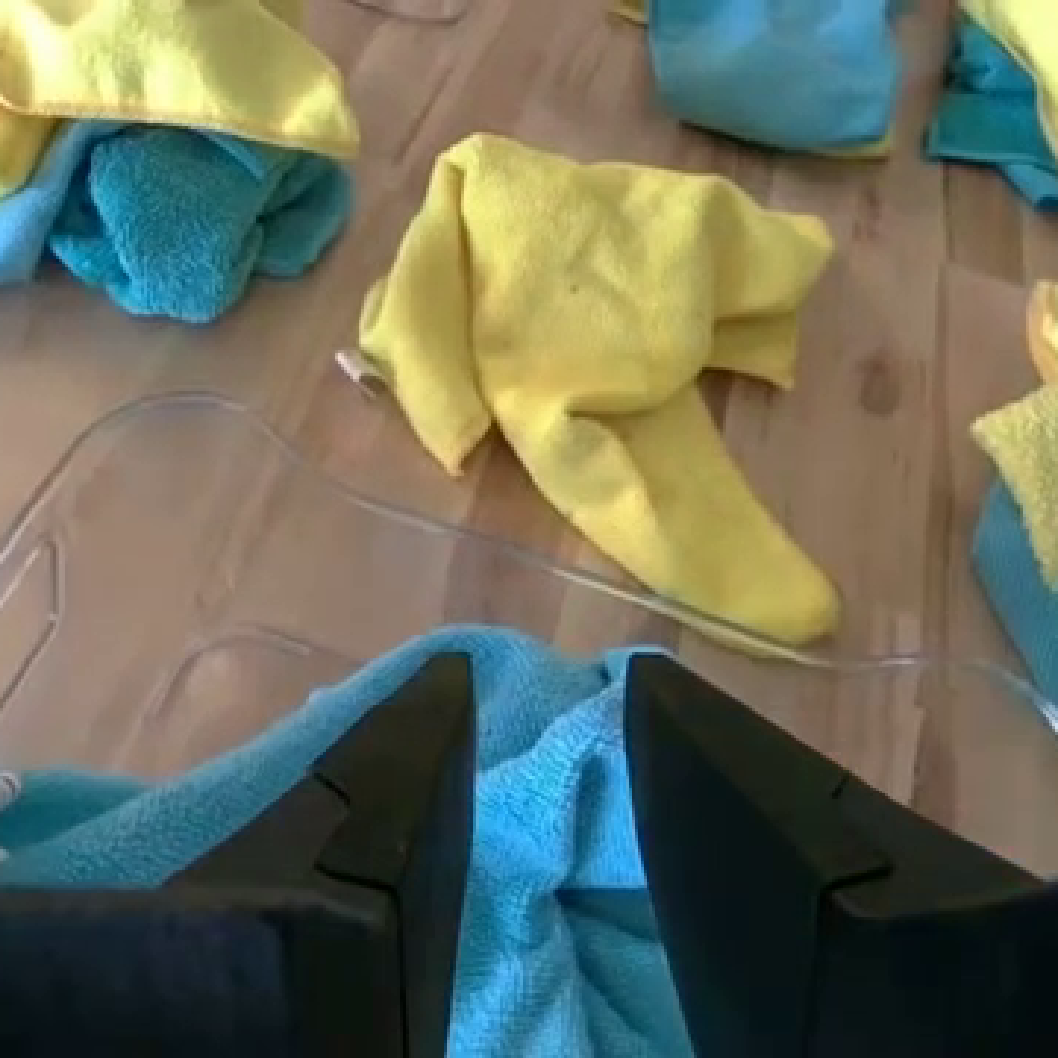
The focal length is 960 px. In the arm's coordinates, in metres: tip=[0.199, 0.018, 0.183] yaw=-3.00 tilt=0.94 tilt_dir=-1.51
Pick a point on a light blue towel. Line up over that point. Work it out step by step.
Light blue towel: at (562, 971)
Going straight down, the gripper lands at: (436, 982)
Offset right in the picture: about 0.028 m
Offset up in the picture: about -0.004 m
Picture right, in the arm's axes = (cos(yaw), sin(yaw)) = (cos(-3.00), sin(-3.00)) = (-0.990, -0.141)
Picture up, in the arm's axes = (-sin(yaw), cos(yaw)) = (0.141, -0.990)
Move = offset right * picture right + offset up * picture up = 0.028 * (-0.990, -0.141) + (-0.004) * (0.141, -0.990) = (-0.028, 0.000) m
New position = tip + move = (0.199, 0.018) + (-0.028, 0.000) = (0.171, 0.018) m
Distance to move = sqrt((-0.028)^2 + 0.000^2) = 0.028 m
Lined up before moving (within 0.02 m)? 0.028 >= 0.02, so no
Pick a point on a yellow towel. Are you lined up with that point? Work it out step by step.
Yellow towel: at (595, 280)
Going straight down, the gripper lands at: (436, 982)
Offset right in the picture: about 0.055 m
Offset up in the picture: about 0.252 m
Picture right, in the arm's axes = (cos(yaw), sin(yaw)) = (cos(-3.00), sin(-3.00)) = (-0.990, -0.141)
Picture up, in the arm's axes = (-sin(yaw), cos(yaw)) = (0.141, -0.990)
Move = offset right * picture right + offset up * picture up = 0.055 * (-0.990, -0.141) + 0.252 * (0.141, -0.990) = (-0.019, -0.257) m
New position = tip + move = (0.199, 0.018) + (-0.019, -0.257) = (0.180, -0.239) m
Distance to move = sqrt((-0.019)^2 + (-0.257)^2) = 0.258 m
Lined up (within 0.02 m)? 0.258 >= 0.02, so no
